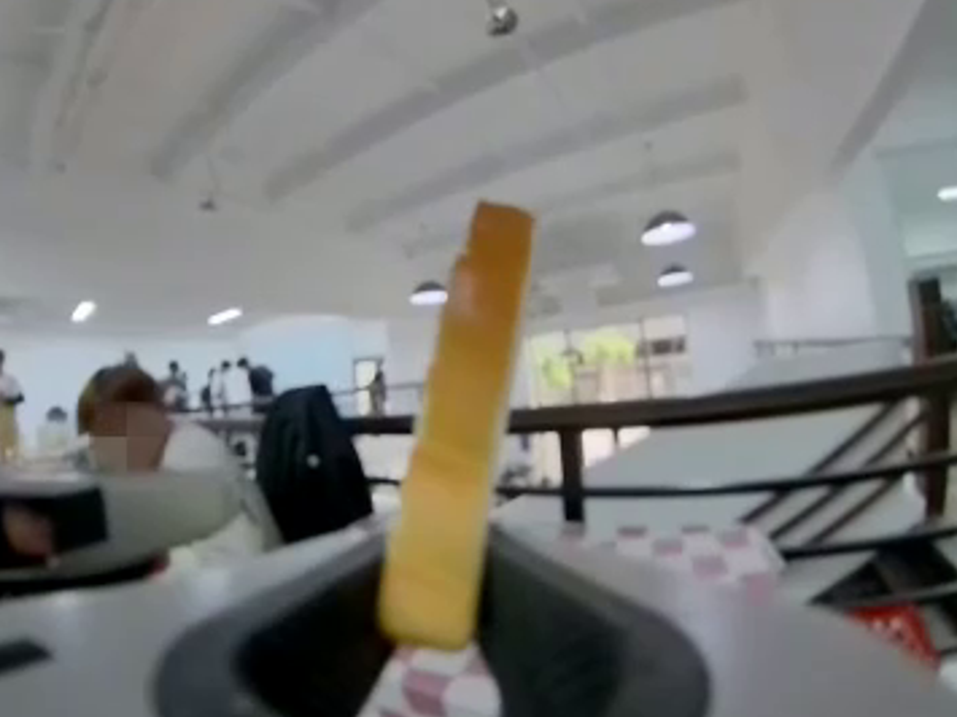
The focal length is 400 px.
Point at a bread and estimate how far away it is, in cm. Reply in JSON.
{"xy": [465, 389], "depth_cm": 10.0}
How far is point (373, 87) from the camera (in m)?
3.117
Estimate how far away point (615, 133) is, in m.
3.662
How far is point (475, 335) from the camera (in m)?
0.102
